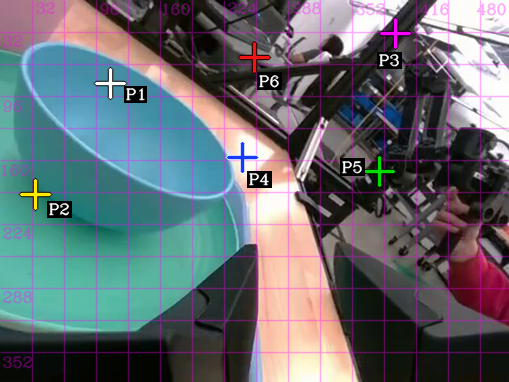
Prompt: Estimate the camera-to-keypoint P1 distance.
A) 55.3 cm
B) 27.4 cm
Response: B)

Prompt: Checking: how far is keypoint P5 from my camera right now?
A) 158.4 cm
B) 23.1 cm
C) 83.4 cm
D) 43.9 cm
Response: C)

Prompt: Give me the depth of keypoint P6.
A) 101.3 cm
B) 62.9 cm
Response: A)

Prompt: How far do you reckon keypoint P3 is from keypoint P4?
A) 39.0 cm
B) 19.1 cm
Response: A)

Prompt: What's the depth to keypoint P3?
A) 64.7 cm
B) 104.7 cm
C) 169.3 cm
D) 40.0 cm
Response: A)

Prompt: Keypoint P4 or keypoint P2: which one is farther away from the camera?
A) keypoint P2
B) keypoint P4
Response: B)

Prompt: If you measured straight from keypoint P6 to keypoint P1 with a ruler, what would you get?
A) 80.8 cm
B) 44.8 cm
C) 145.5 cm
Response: A)

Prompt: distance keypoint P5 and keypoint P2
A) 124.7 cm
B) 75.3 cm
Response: B)

